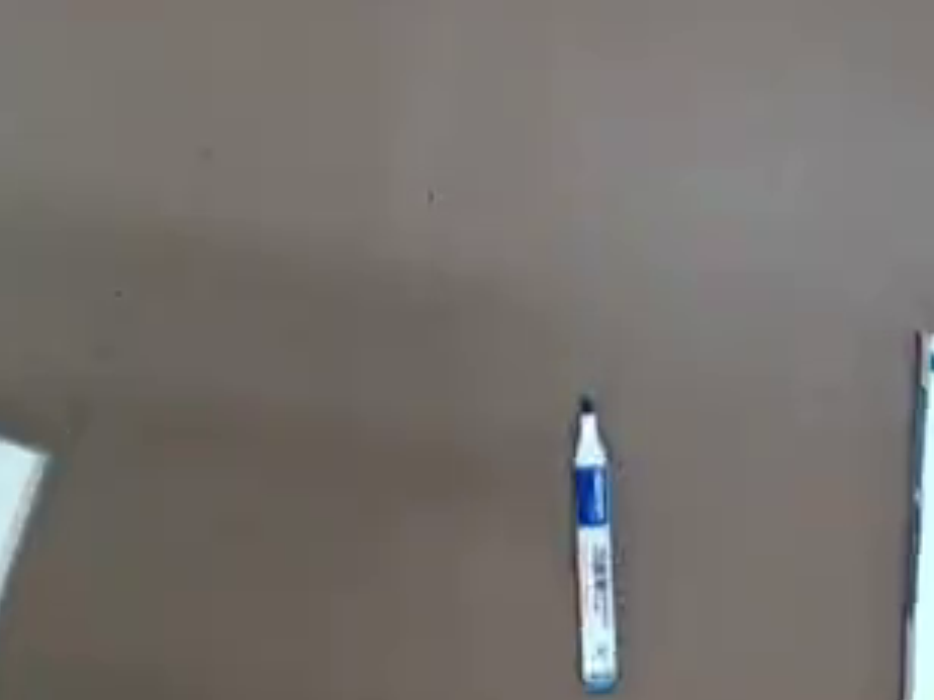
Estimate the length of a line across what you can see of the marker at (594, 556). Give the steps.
Physical size ≈ 13.6 cm
Endpoints: (588, 398), (600, 691)
Size in the image = √((600 − 588)² + (691 − 398)²) = 293 px
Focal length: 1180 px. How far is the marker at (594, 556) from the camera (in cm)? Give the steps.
Distance from the camera = focal length × physical size / size in the image = 1180 × 13.6 / 293 = 54.8 cm
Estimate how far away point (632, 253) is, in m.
0.53
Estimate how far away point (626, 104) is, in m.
0.53
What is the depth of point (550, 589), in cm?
54.7
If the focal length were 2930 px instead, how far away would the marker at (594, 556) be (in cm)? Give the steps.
Distance from the camera = focal length × physical size / size in the image = 2930 × 13.6 / 293 = 136.0 cm
